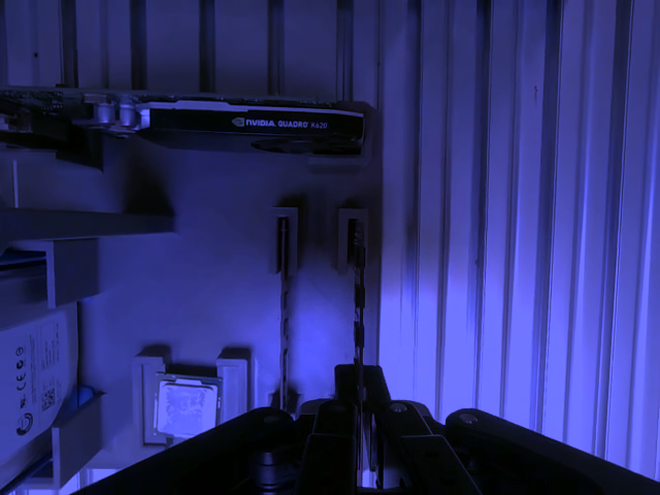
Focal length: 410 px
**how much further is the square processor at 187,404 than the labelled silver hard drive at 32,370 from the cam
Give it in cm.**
3.1 centimeters

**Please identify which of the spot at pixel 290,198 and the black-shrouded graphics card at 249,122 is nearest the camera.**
the black-shrouded graphics card at 249,122

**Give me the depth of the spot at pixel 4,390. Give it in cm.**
18.1 centimeters

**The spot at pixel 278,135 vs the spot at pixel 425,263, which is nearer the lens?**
the spot at pixel 278,135

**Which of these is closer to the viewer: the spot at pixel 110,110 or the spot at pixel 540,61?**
the spot at pixel 110,110

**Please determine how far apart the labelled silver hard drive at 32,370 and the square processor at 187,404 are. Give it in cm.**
7.7 centimeters

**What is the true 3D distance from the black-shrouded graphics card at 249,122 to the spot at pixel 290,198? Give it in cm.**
7.8 centimeters

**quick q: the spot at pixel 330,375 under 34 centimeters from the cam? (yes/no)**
yes

